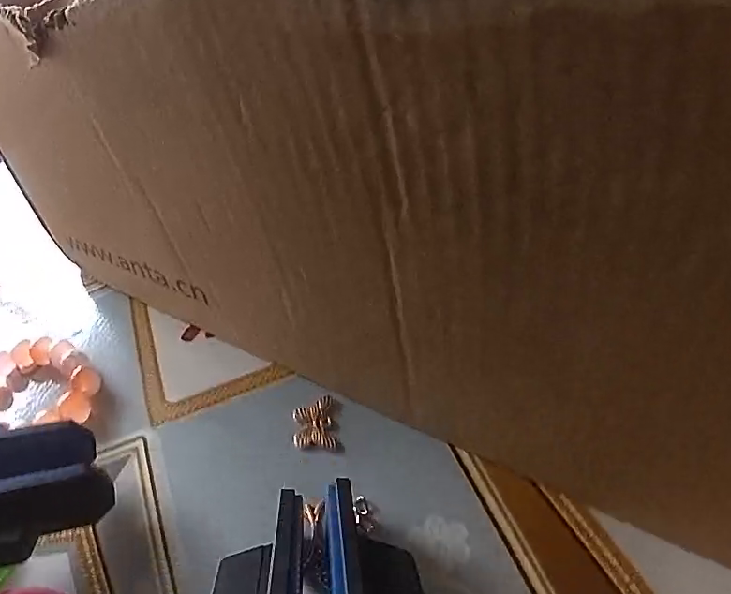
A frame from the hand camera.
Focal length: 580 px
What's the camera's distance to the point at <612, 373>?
0.083 metres

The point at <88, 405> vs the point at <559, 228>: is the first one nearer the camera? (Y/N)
N

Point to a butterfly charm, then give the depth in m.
<317, 424>, 0.145 metres

